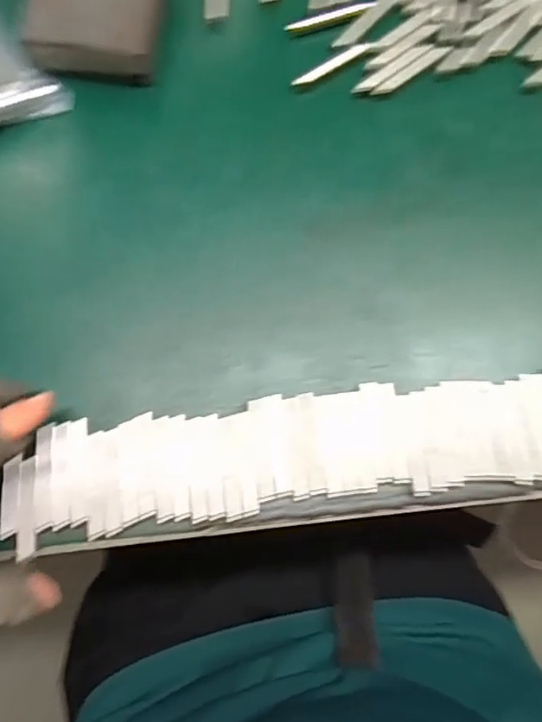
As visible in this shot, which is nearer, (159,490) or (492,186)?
(159,490)

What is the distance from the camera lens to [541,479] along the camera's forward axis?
0.857 ft

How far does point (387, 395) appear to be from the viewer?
27.3 centimetres

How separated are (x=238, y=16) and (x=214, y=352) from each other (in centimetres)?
21.2

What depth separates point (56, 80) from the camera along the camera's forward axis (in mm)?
318

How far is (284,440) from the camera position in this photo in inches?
10.49

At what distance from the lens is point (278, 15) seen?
0.341 metres

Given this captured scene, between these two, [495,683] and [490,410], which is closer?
[490,410]

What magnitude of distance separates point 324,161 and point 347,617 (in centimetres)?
28.3

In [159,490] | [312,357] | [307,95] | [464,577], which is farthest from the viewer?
[464,577]

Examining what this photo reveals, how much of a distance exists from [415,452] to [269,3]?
0.283 m

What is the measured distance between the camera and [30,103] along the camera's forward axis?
1.037 feet

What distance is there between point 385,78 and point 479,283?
0.131 m

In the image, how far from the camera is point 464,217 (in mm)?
306

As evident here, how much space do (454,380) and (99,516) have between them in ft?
0.593

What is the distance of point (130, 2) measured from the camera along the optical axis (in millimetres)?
308

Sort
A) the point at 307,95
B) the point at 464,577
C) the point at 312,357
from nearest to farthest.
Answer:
the point at 312,357 → the point at 307,95 → the point at 464,577

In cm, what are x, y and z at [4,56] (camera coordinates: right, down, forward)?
(-14.4, -16.5, 30.1)

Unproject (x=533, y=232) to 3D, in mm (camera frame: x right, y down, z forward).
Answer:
(144, -71, 308)

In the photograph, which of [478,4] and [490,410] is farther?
[478,4]

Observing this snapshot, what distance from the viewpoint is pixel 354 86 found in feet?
1.058

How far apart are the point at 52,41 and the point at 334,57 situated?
6.19 inches

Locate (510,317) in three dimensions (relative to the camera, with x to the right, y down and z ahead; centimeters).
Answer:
(12.6, -2.3, 29.5)
